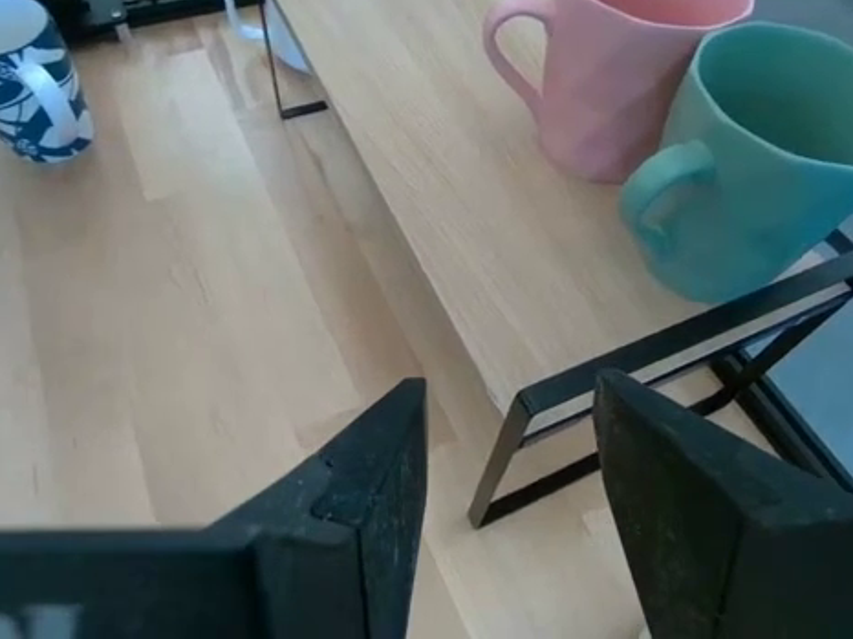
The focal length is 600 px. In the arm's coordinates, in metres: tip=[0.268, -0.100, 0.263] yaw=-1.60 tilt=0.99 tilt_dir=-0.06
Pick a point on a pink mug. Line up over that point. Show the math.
Pink mug: pixel (626, 26)
Spot straight below the gripper: (442, 635)
Gap right in the picture ≈ 0.063 m
Gap up in the picture ≈ 0.187 m
Picture right, in the arm's axes = (cos(yaw), sin(yaw)) = (cos(-1.60), sin(-1.60)) = (-0.029, -1.000)
Picture up, in the arm's axes = (-sin(yaw), cos(yaw)) = (1.000, -0.029)
Move = gap right × picture right + gap up × picture up = 0.063 × (-0.029, -1.000) + 0.187 × (1.000, -0.029) = (0.185, -0.068) m
Target = tip + move = (0.268, -0.100) + (0.185, -0.068) = (0.453, -0.168) m
Length of the move = √(0.185² + (-0.068)²) = 0.197 m
Lined up to begin with (within 0.02 m)? 0.197 ≥ 0.02, so no
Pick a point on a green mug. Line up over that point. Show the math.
Green mug: pixel (793, 134)
Spot straight below the gripper: (442, 635)
Gap right in the picture ≈ 0.141 m
Gap up in the picture ≈ 0.165 m
Picture right, in the arm's axes = (cos(yaw), sin(yaw)) = (cos(-1.60), sin(-1.60)) = (-0.029, -1.000)
Picture up, in the arm's axes = (-sin(yaw), cos(yaw)) = (1.000, -0.029)
Move = gap right × picture right + gap up × picture up = 0.141 × (-0.029, -1.000) + 0.165 × (1.000, -0.029) = (0.161, -0.146) m
Target = tip + move = (0.268, -0.100) + (0.161, -0.146) = (0.429, -0.246) m
Length of the move = √(0.161² + (-0.146)²) = 0.217 m
Lined up to begin with (within 0.02 m)? 0.217 ≥ 0.02, so no
